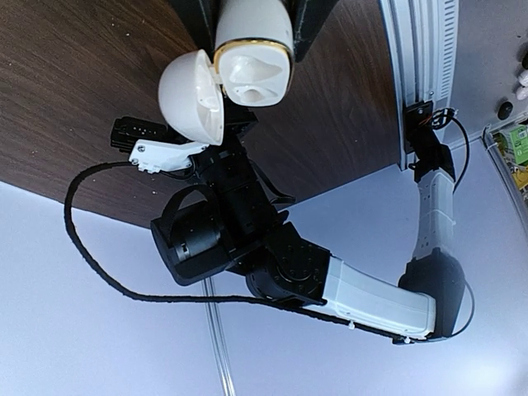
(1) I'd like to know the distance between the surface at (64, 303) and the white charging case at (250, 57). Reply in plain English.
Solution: Roughly 63.7 centimeters.
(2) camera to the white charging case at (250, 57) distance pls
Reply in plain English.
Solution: It's roughly 7.0 centimeters from the lens.
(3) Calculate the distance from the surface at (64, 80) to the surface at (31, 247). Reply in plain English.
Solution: I get 37.9 centimeters.
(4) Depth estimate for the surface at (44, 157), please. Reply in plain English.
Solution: The camera is 38.7 centimeters from the surface at (44, 157).
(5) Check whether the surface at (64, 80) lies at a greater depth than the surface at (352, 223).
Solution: No.
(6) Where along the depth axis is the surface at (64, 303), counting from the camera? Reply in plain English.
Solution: It's about 47.3 centimeters away.
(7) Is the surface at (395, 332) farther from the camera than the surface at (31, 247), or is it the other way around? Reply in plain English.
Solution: The surface at (31, 247) is more distant.
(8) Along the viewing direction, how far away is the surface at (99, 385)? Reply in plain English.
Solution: I'd estimate 45.6 centimeters.
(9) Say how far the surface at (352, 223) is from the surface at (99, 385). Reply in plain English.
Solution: 77.7 centimeters
